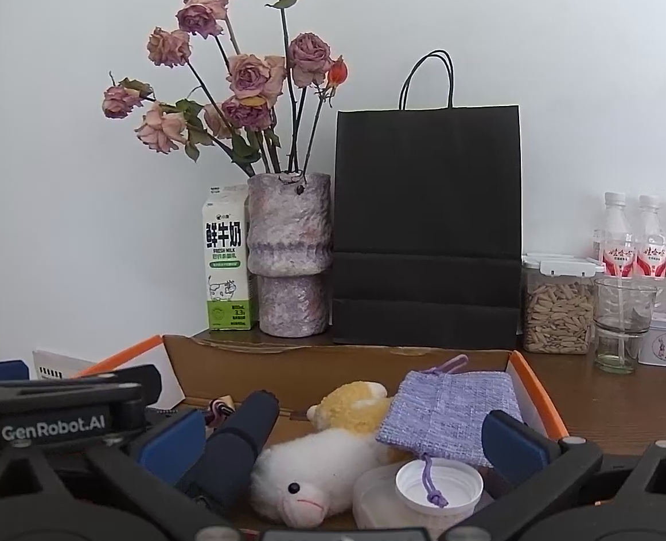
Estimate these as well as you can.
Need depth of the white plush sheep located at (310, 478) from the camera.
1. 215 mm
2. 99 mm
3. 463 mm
1

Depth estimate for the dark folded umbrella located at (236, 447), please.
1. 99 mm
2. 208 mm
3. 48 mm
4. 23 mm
2

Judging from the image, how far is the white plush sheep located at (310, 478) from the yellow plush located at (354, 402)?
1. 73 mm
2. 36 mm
1

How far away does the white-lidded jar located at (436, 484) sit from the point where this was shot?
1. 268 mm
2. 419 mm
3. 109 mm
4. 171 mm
4

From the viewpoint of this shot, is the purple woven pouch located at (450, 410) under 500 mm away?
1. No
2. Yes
2

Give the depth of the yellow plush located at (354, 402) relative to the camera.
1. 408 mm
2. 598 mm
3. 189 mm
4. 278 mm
4

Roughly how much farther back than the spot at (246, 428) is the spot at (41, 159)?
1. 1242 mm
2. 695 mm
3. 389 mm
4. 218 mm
2

